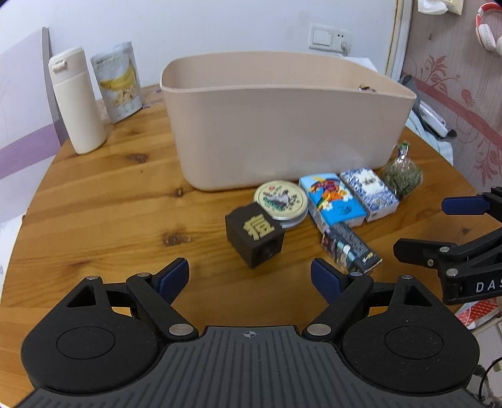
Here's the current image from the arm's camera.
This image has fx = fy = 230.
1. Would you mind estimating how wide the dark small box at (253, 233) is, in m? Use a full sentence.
The breadth of the dark small box at (253, 233) is about 0.040 metres.
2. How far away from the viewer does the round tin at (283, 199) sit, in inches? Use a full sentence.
From where the picture was taken, the round tin at (283, 199) is about 8.6 inches away.
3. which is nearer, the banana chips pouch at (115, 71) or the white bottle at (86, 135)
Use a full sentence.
Depth-wise, of the banana chips pouch at (115, 71) and the white bottle at (86, 135), the nearer is the white bottle.
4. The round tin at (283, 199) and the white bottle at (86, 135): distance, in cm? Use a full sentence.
Measured point to point, the round tin at (283, 199) and the white bottle at (86, 135) are 32.5 centimetres apart.
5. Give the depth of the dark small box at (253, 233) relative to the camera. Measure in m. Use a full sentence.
The distance between the lens and the dark small box at (253, 233) is 0.178 metres.
